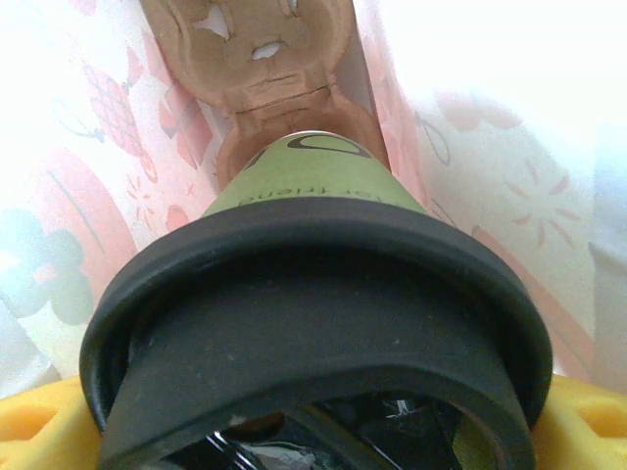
Is point x=495, y=325 more than 110 millimeters from where the picture was taken? Answer yes or no. No
Estimate the true distance between point x=507, y=318 and point x=307, y=257. Answer in a sentence. The 3D distance between point x=507, y=318 and point x=307, y=257 comes to 36 millimeters.
Please give distance of point x=318, y=245 from point x=313, y=180. Answer in a sentence. The vector from point x=318, y=245 to point x=313, y=180 has a length of 24 millimeters.
